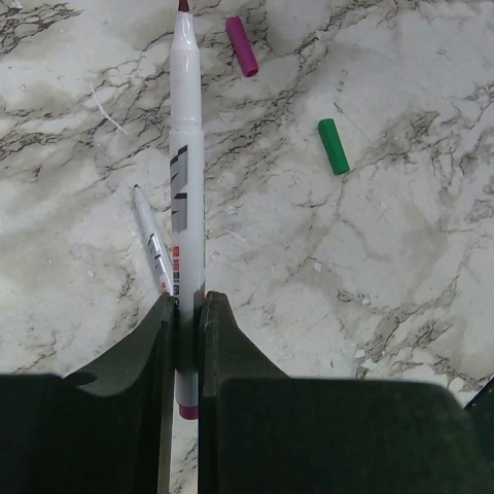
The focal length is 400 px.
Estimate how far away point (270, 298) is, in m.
0.266
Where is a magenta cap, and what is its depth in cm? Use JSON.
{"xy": [236, 31], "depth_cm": 29.2}
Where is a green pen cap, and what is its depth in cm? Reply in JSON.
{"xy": [327, 131], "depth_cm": 29.9}
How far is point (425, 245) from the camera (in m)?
0.321
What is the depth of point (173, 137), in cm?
10.9
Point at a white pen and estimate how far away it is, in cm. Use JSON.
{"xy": [185, 136], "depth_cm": 10.8}
